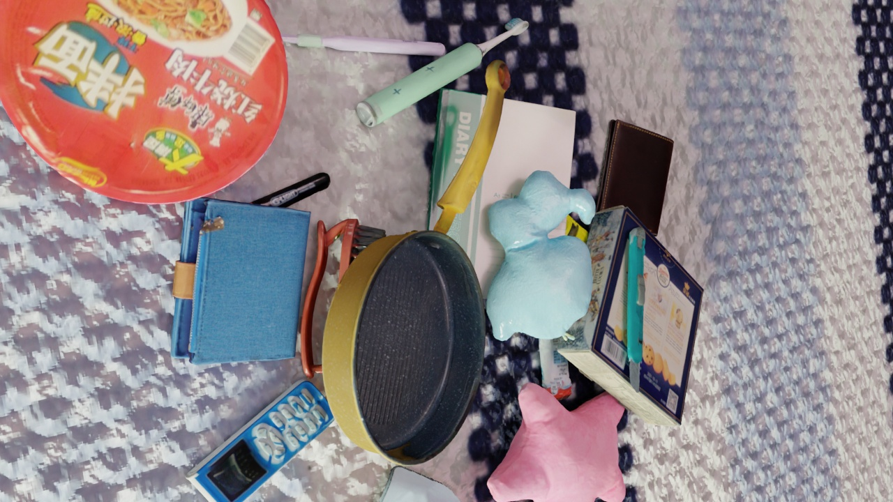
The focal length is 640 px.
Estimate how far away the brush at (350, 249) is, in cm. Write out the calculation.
Opposite edges: (377, 228), (307, 377)
Physical span across the line of sight ≈ 14.7 cm
Apparent span = √((377 - 307)² + (377 - 228)²) = 165 px
Distance from the camera = focal length × physical span / apparent span = 640 × 14.7 / 165 = 57.0 cm
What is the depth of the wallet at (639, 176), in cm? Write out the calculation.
Opposite edges: (669, 138), (653, 233)
Physical span across the line of sight ≈ 11.6 cm
Apparent span = √((669 - 653)² + (233 - 138)²) = 96 px
Distance from the camera = focal length × physical span / apparent span = 640 × 11.6 / 96 = 77.3 cm
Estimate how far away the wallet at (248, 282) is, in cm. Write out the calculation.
Opposite edges: (239, 202), (239, 362)
Physical span across the line of sight ≈ 13.3 cm
Apparent span = 362 - 202 = 160 px
Distance from the camera = focal length × physical span / apparent span = 640 × 13.3 / 160 = 53.2 cm
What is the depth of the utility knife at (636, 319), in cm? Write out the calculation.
Opposite edges: (636, 227), (633, 389)
Physical span across the line of sight ≈ 16.8 cm
Apparent span = √((636 - 633)² + (389 - 227)²) = 162 px
Distance from the camera = focal length × physical span / apparent span = 640 × 16.8 / 162 = 66.4 cm
